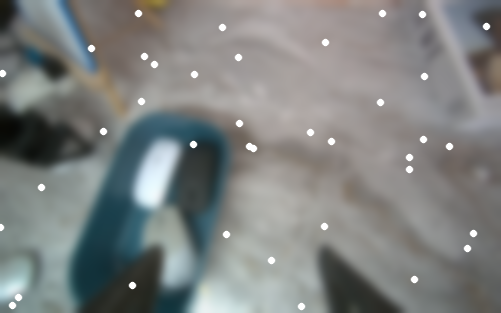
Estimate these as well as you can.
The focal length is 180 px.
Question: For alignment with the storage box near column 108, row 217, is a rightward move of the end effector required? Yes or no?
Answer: No

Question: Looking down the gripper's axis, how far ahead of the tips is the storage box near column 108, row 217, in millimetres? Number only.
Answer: 123

